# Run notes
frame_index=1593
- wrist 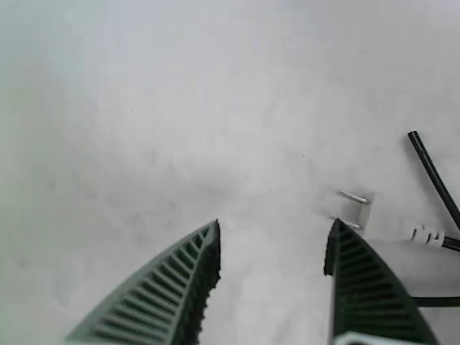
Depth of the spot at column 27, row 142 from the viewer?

about 20.9 cm

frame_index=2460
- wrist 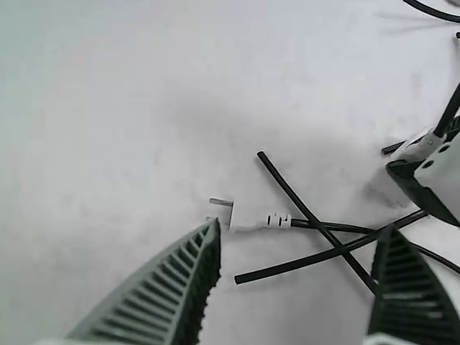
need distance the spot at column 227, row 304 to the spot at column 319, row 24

about 24.1 cm

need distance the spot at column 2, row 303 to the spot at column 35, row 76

about 17.6 cm

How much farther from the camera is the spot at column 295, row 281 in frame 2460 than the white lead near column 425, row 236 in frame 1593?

5.0 cm

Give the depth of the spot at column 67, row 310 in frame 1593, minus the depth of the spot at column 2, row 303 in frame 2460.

-3.7 cm

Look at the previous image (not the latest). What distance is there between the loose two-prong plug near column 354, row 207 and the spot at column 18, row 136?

about 18.7 cm

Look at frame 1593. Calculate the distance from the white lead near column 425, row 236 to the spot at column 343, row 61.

about 9.9 cm

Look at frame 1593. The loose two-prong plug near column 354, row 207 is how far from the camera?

about 18.6 cm

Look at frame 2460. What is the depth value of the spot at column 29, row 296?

about 22.9 cm

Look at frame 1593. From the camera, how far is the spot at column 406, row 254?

about 18.0 cm

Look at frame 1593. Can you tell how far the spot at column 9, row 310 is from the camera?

about 19.4 cm

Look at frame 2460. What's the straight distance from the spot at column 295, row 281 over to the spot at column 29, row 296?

about 16.1 cm

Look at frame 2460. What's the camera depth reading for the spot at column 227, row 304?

about 22.1 cm

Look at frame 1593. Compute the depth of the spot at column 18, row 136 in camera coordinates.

about 21.0 cm

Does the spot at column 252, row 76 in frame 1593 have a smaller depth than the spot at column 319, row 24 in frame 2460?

yes

